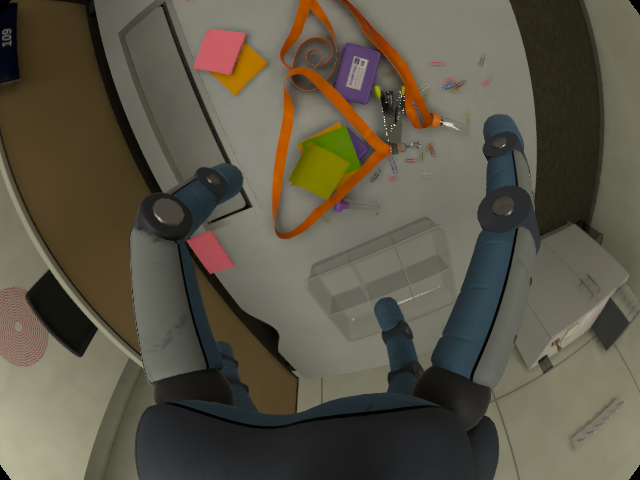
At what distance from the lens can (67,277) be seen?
19.9cm

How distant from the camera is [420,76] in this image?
302 millimetres

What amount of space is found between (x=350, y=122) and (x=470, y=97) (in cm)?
23.5

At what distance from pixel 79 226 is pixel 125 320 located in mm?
175

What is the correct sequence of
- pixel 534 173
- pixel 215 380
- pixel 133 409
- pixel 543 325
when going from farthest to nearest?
pixel 133 409, pixel 543 325, pixel 534 173, pixel 215 380

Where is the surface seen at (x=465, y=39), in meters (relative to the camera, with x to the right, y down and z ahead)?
(0.256, -0.353, 0.250)

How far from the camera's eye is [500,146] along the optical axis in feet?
0.205

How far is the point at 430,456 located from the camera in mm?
18

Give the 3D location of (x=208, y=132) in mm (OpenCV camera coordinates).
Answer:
(-196, -189, 354)

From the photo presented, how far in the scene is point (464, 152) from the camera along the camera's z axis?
14.50 inches

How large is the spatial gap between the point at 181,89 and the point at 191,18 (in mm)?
140

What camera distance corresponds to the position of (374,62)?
0.286 m

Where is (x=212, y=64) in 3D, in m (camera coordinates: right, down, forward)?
(-0.176, -0.288, 0.283)

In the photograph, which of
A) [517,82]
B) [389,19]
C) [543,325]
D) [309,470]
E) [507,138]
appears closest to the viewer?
[309,470]

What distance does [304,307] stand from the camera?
583 mm

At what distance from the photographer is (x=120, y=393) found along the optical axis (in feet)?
5.431

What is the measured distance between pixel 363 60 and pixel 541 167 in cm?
164.0

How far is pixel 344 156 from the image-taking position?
367mm

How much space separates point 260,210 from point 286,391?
2.215 ft

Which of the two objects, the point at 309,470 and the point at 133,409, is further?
the point at 133,409

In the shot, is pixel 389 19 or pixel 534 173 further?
pixel 534 173

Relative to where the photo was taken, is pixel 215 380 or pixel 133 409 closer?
pixel 215 380

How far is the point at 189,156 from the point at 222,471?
463mm
